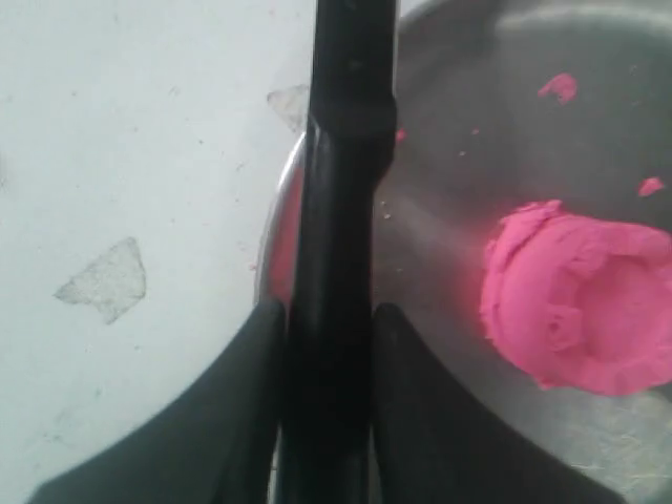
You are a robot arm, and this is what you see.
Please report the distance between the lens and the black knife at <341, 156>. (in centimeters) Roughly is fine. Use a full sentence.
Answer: The black knife at <341, 156> lies at roughly 11 centimeters from the camera.
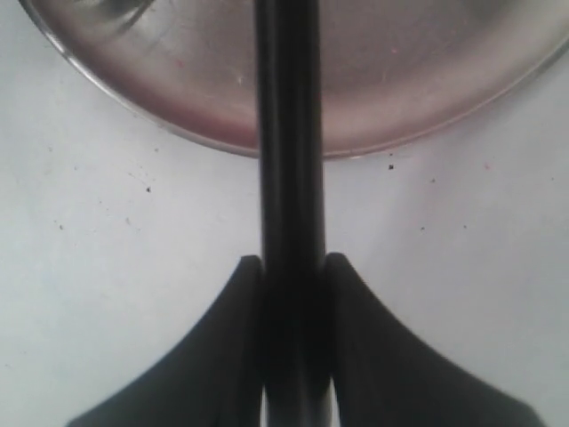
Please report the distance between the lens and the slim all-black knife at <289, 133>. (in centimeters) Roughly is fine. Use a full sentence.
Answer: The slim all-black knife at <289, 133> lies at roughly 11 centimeters from the camera.
